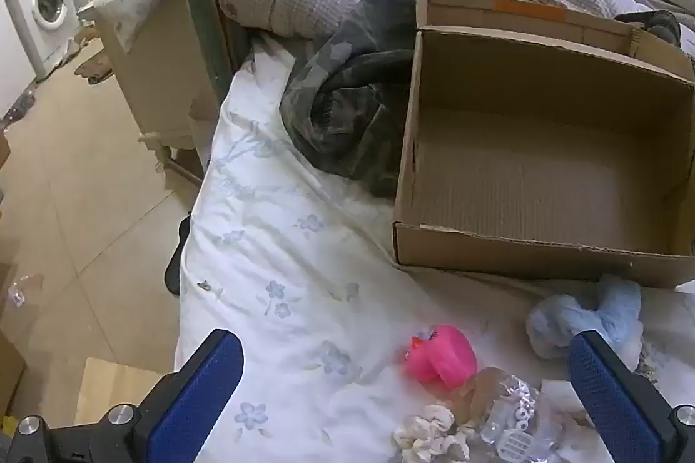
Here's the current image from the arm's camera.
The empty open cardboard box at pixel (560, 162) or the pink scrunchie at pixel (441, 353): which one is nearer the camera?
Pretty sure it's the pink scrunchie.

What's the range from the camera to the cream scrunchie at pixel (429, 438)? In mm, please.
The camera is 204 mm from the cream scrunchie at pixel (429, 438).

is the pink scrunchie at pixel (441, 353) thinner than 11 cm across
yes

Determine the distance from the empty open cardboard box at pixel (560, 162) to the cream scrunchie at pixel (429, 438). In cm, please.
It's about 28.8 cm.

